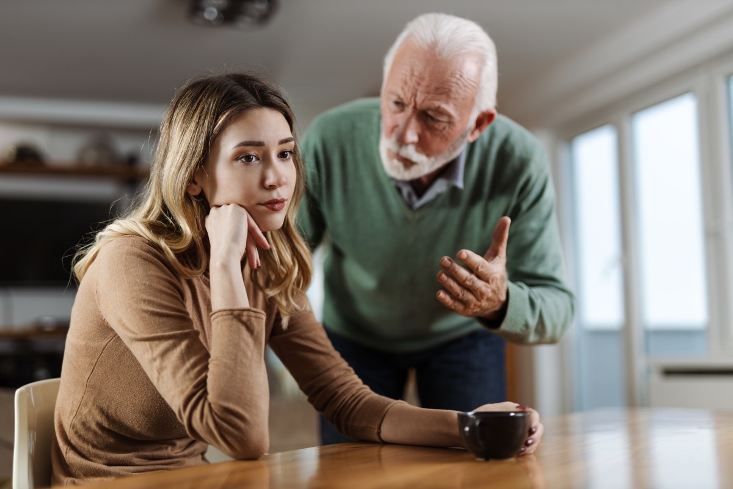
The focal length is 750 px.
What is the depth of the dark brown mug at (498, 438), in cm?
94.2
